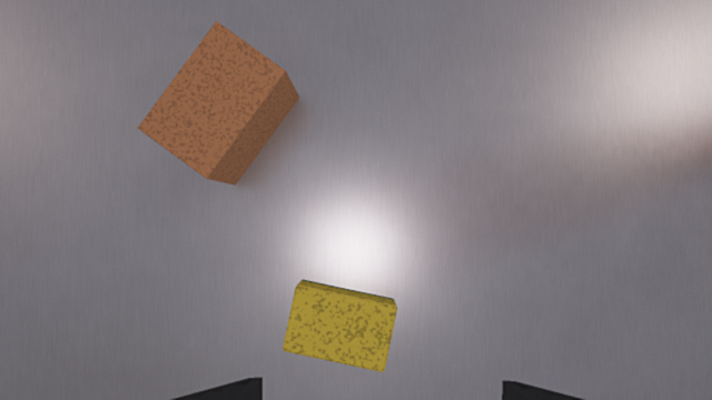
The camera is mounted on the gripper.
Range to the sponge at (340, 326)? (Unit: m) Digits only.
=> 0.427
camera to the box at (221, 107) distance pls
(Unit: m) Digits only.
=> 0.381
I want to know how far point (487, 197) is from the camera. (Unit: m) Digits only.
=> 0.466
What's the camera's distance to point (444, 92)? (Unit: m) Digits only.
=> 0.470
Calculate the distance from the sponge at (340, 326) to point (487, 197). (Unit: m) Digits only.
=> 0.183
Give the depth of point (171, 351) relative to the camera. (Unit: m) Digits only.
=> 0.465
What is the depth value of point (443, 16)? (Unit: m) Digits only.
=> 0.472
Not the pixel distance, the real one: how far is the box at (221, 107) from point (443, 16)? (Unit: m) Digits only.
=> 0.234
